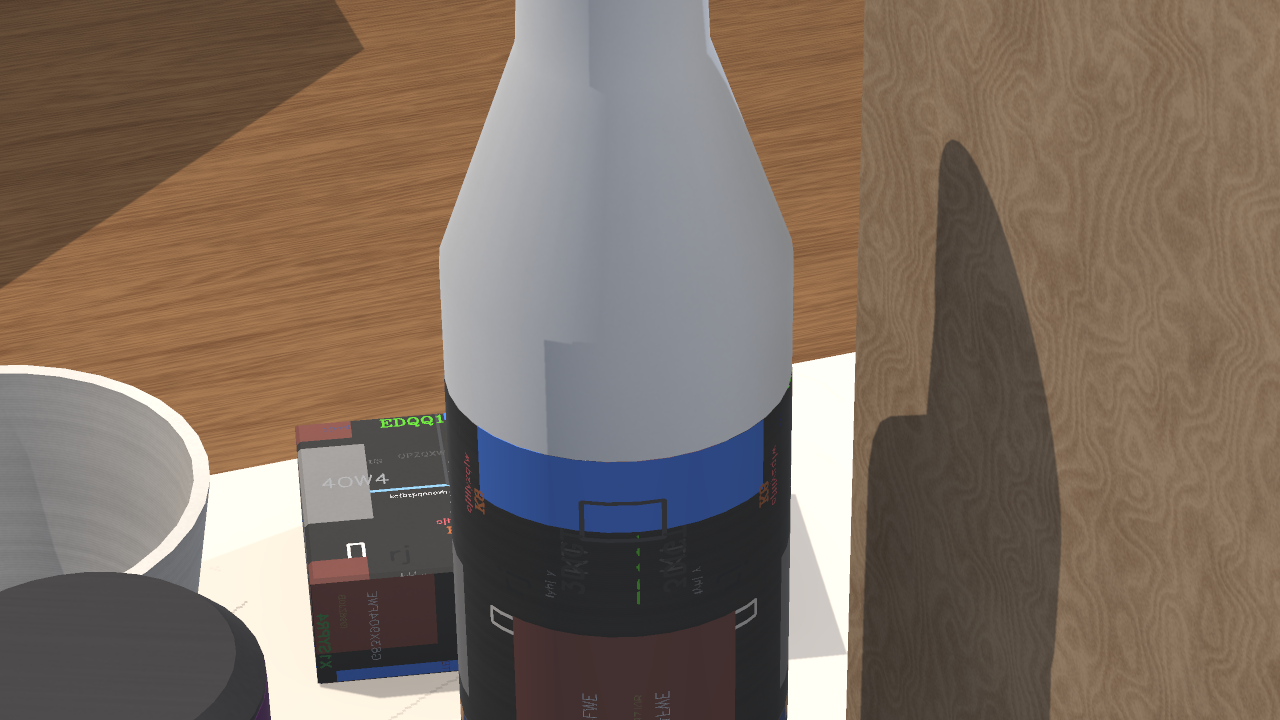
In terms of depth, which comes first from the camera: the point at (96, 267) or the point at (650, 178)?

The point at (650, 178).

Depth estimate for the point at (478, 376), please. I need it in mm.

558 mm.

camera to the point at (974, 565) distance pls
I need it in mm.

579 mm.

How far into the scene is the point at (179, 660), counting from the camera in mm?

477 mm.

Judge whether the point at (58, 685) lies more than 200 mm away from the camera.

Yes.

Quick one: depth of the point at (539, 563) in mm?

568 mm.

Length of the straight line joining the point at (96, 267) and the point at (974, 565) in mm?

1543 mm.

What is the distance between the point at (179, 660) and the point at (58, 685), measured point to point in mm?

17 mm.

